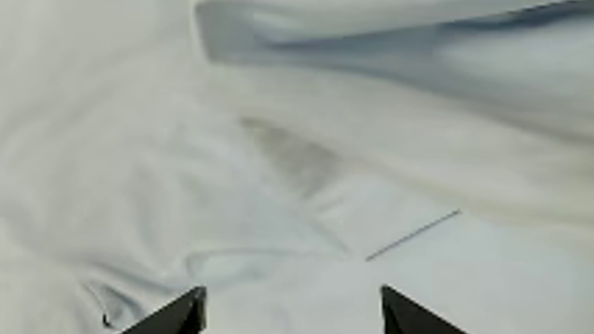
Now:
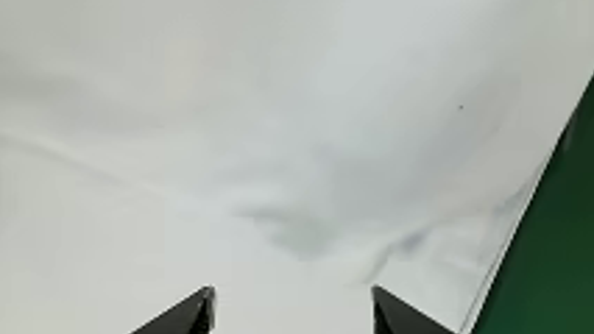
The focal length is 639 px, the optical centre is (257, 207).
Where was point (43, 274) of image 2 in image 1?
[342, 296]
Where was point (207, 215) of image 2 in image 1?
[532, 246]
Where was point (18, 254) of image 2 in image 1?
[323, 274]
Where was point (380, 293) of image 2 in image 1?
on the gripper
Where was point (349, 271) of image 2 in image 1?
out of view
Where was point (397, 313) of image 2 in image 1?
on the gripper
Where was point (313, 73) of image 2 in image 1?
out of view
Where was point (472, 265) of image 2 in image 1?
out of view
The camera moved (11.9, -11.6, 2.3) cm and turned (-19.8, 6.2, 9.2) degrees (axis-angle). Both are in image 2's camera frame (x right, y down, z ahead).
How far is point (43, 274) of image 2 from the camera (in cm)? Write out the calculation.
Same point in image 1: (342, 296)
Lens distortion: small
Corrected for the turn = (342, 296) rotated by (19.8, -6.2, -9.2) degrees = (268, 64)
Parallax in x = 268 - 43 = 225 px
Pixels from centre = 268 - 257 = 11 px
Depth = (focal length * move right - pixels from centre * move ahead) / parallax = (639 * 11.9 - 11 * 2.3) / 225 = (7604.1 - 25.3) / 225 = 7578.8 / 225 = 33.7 cm
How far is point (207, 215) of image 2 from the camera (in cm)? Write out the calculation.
Same point in image 1: (532, 246)
Lens distortion: small
Corrected for the turn = (532, 246) rotated by (19.8, -6.2, -9.2) degrees = (449, -17)
Parallax in x = 449 - 207 = 242 px
Pixels from centre = 449 - 257 = 192 px
Depth = (focal length * move right - pixels from centre * move ahead) / parallax = (639 * 11.9 - 192 * 2.3) / 242 = (7604.1 - 441.6) / 242 = 7162.5 / 242 = 29.6 cm
